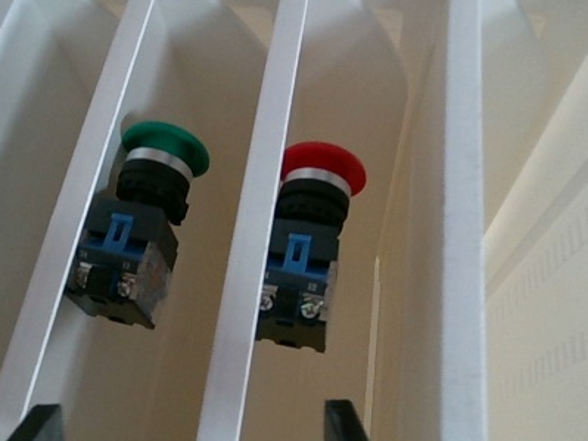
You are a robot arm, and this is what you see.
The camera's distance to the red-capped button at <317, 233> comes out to 21 cm.
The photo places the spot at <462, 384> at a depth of 16 cm.
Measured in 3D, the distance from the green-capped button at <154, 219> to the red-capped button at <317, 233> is 6 cm.
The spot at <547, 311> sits 30 cm from the camera.
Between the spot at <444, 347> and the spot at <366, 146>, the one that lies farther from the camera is the spot at <366, 146>.
